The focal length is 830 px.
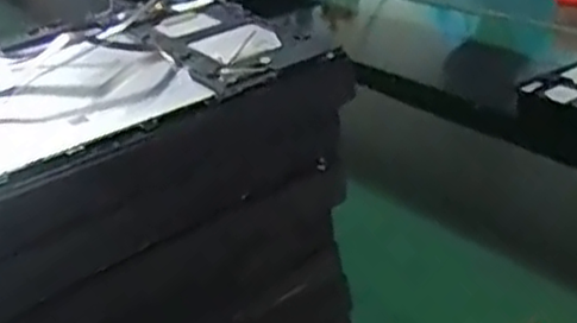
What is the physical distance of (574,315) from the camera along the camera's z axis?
0.683 metres

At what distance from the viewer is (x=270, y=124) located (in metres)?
0.371

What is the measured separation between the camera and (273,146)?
0.377 m

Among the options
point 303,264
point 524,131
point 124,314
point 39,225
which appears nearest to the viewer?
point 39,225

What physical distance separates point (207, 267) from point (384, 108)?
720mm

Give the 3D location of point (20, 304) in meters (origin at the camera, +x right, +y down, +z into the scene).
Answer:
(-0.102, 0.054, 0.326)

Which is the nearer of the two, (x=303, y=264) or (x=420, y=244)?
(x=303, y=264)

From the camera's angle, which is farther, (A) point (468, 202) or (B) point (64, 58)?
(A) point (468, 202)

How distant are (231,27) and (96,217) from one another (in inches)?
5.67

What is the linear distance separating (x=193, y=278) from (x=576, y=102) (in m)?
0.671

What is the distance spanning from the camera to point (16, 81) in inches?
15.65

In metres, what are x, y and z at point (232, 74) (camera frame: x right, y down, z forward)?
(-0.025, -0.039, 0.368)

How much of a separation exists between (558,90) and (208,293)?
67.4cm

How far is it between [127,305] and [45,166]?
0.077 metres

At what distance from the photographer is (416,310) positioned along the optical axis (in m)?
0.609

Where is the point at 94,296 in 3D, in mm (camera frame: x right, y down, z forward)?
(-79, 55, 348)

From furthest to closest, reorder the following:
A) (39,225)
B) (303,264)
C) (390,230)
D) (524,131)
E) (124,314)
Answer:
(524,131) → (390,230) → (303,264) → (124,314) → (39,225)

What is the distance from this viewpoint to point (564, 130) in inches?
36.25

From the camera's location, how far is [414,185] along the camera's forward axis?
3.440 ft

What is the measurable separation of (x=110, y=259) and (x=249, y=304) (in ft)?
0.304

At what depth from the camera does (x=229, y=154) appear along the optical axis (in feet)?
1.194

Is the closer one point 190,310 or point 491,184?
point 190,310

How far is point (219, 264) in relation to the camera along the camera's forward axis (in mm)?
388
